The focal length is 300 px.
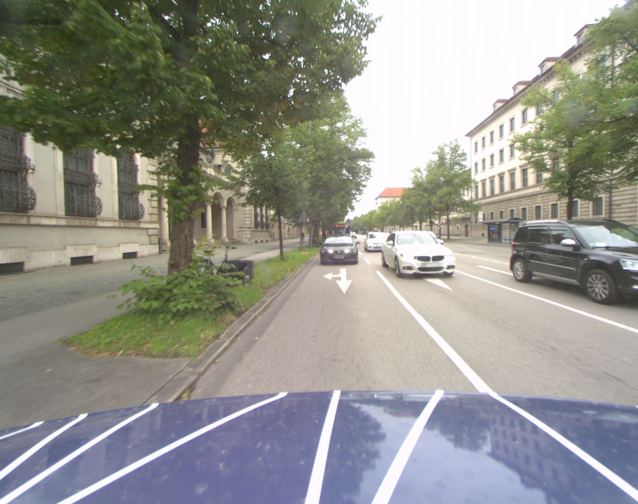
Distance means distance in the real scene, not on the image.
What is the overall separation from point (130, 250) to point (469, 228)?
2323 inches

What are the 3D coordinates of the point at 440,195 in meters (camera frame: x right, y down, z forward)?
(17.02, -7.83, 40.67)

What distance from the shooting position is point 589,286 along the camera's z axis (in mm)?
5719

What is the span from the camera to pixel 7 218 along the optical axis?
440 inches

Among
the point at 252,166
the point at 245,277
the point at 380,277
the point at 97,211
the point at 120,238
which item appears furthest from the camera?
the point at 120,238

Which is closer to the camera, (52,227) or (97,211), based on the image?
(52,227)

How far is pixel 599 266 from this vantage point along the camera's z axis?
18.1ft

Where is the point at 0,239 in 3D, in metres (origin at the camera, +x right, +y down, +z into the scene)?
(-10.79, -0.43, 11.09)

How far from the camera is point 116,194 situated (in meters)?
16.2

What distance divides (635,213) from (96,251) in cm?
3907

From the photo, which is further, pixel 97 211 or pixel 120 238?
pixel 120 238

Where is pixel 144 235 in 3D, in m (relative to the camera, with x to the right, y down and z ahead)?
(-10.17, -1.01, 18.55)

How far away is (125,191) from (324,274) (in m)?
12.6

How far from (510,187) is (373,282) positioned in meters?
44.7

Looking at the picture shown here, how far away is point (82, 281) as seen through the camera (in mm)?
10963

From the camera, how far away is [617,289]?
17.2ft

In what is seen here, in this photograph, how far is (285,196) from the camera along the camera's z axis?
13.9m

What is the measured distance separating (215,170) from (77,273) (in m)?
21.7

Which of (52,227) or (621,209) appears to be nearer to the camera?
(52,227)

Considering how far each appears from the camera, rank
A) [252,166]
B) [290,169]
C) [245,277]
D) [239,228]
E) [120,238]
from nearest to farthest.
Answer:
[245,277]
[252,166]
[290,169]
[120,238]
[239,228]

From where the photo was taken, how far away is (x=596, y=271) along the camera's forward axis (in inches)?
219

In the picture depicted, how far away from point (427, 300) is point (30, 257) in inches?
558

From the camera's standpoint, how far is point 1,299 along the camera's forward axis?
8162mm
